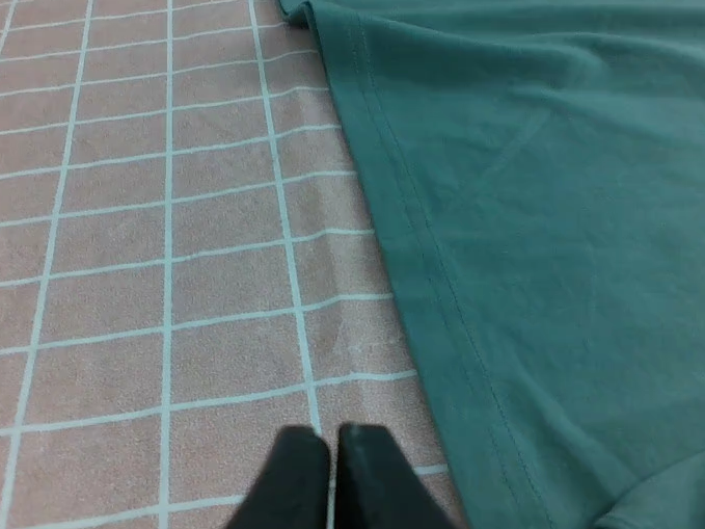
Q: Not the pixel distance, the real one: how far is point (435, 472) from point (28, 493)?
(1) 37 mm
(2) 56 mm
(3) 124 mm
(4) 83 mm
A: (3) 124 mm
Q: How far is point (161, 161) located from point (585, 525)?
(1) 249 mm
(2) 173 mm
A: (1) 249 mm
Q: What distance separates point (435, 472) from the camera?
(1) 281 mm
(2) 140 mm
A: (1) 281 mm
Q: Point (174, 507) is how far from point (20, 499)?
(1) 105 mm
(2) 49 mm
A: (2) 49 mm
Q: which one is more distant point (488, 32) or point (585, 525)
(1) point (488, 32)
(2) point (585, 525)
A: (1) point (488, 32)
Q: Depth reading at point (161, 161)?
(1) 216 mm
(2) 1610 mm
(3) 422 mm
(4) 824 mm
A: (3) 422 mm
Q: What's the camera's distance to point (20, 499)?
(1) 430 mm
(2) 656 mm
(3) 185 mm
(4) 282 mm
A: (4) 282 mm
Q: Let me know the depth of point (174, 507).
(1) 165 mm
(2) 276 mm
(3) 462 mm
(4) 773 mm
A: (2) 276 mm
